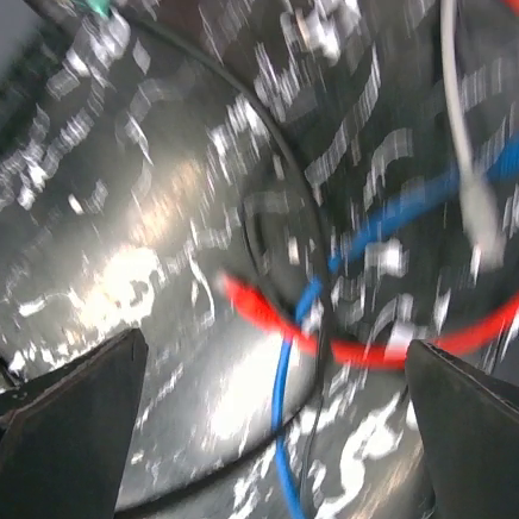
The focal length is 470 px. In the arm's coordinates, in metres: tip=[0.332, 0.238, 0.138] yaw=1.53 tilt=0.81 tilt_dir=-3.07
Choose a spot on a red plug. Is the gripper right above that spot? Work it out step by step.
Red plug: at (245, 300)
Spot straight below the gripper: (297, 307)
Error right in the image ~ -0.030 m
Error up in the image ~ 0.004 m
Image right, in the arm's axes = (cos(yaw), sin(yaw)) = (cos(1.53), sin(1.53)) = (0.041, 0.999)
Image up, in the arm's axes = (-sin(yaw), cos(yaw)) = (-0.999, 0.041)
Move = error right * image right + error up * image up = -0.030 * (0.041, 0.999) + 0.004 * (-0.999, 0.041) = (-0.005, -0.030) m
Target = tip + move = (0.332, 0.238) + (-0.005, -0.030) = (0.327, 0.208) m
Length of the move = sqrt((-0.005)**2 + (-0.030)**2) = 0.030 m
Lined up (within 0.02 m)? 0.030 >= 0.02, so no
